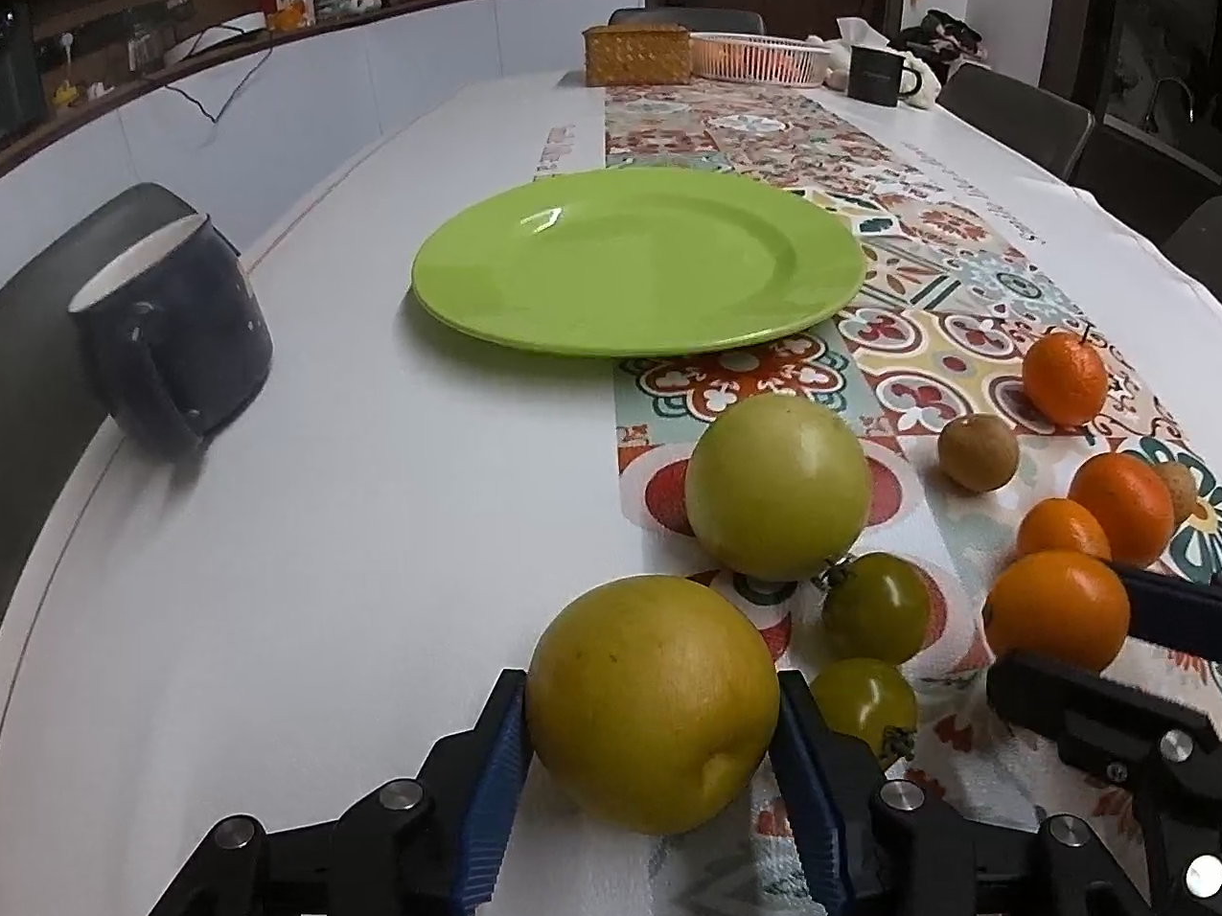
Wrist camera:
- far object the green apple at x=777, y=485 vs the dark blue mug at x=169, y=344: The dark blue mug.
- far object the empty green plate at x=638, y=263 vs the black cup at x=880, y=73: The black cup.
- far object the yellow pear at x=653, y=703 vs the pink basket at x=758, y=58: The pink basket.
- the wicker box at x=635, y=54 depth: 65.1 centimeters.
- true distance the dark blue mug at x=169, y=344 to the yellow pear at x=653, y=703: 22.9 centimeters.
